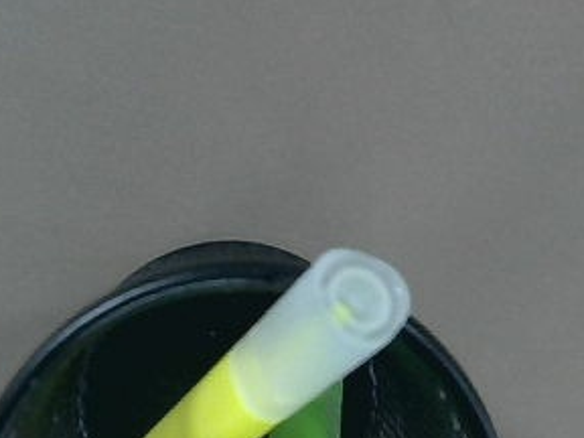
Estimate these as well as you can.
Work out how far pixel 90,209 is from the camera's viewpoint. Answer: Its depth is about 24cm.
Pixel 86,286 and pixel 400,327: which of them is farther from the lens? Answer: It's pixel 86,286.
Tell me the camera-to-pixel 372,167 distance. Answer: The camera is 25cm from pixel 372,167.
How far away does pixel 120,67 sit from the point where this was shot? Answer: 24cm.
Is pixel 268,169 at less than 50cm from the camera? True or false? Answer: True
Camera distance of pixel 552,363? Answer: Pixel 552,363 sits about 25cm away.
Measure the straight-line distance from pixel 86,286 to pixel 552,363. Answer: roughly 13cm
